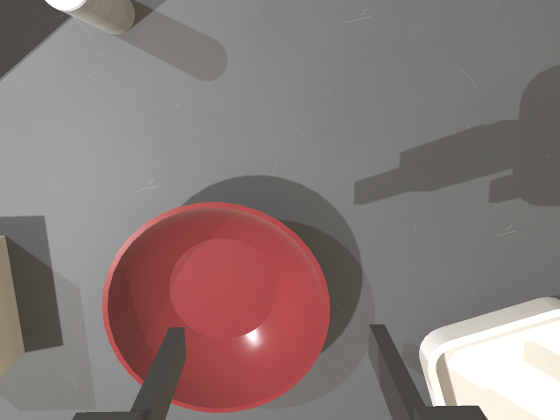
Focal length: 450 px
Operator: Is the separation between the cylinder @ (98, 11) and the camera under 0.5 meters?
A) No
B) Yes
Robot: B)
Operator: What's the as-the-crow-flies distance from the bowl @ (220, 302) to the cylinder @ (98, 11)?
A) 0.18 meters
B) 0.57 meters
C) 1.02 meters
D) 0.32 meters
Robot: A)
Operator: Under 0.5 meters from the camera, the bowl @ (220, 302)?
A) Yes
B) No
Robot: A)
